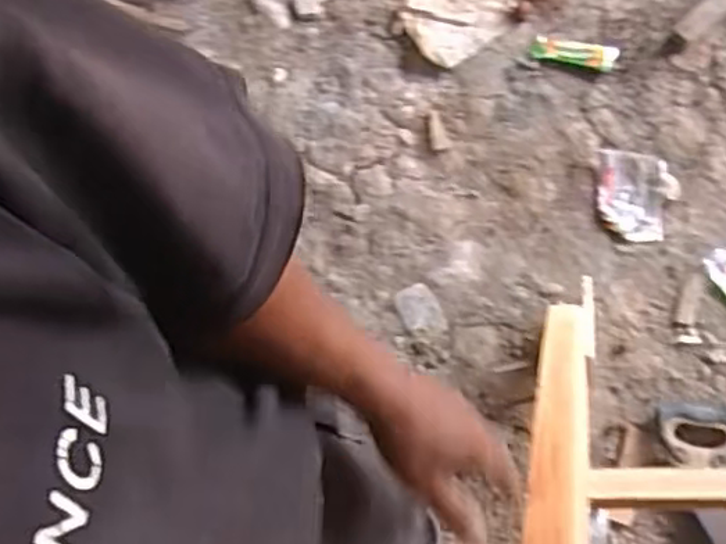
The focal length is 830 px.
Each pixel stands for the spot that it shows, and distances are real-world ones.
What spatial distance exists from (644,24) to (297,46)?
648mm

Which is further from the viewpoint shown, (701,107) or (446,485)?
(701,107)

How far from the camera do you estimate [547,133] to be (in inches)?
56.48

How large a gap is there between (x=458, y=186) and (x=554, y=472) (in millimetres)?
739

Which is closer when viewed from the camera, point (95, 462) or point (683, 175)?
point (95, 462)

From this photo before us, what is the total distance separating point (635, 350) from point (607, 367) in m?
0.05

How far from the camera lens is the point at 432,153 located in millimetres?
1452

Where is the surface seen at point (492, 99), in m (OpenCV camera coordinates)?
(0.233, -0.312, 1.468)

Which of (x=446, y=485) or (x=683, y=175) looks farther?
(x=683, y=175)

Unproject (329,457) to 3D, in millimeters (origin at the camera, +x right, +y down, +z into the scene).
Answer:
(-22, 130, 610)

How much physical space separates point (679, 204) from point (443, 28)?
0.53 metres

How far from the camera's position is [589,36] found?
1.47 m

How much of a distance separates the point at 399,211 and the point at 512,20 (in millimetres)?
429

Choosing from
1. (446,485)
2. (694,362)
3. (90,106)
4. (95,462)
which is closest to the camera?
(95,462)

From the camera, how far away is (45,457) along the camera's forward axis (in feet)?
0.75

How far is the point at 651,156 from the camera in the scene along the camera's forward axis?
1.40m

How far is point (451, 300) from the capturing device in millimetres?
1387

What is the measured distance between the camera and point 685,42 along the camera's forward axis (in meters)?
1.43

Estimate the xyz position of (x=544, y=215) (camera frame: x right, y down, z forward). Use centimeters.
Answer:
(31.4, -9.6, 140.4)

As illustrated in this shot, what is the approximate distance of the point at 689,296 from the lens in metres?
1.35

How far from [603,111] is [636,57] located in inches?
4.89

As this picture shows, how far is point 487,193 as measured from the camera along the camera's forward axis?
1.43m

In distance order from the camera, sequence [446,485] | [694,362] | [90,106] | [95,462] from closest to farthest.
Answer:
[95,462]
[90,106]
[446,485]
[694,362]
